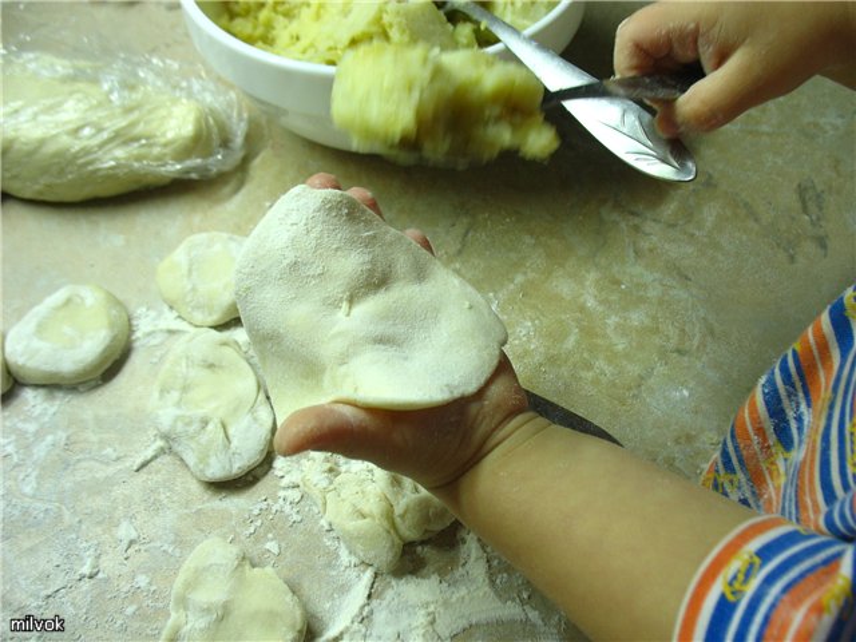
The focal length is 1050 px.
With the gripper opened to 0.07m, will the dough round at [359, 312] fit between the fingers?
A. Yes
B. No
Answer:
B.
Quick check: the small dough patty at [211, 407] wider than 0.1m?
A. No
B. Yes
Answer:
A.
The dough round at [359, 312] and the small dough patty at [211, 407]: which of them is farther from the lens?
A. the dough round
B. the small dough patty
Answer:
B.
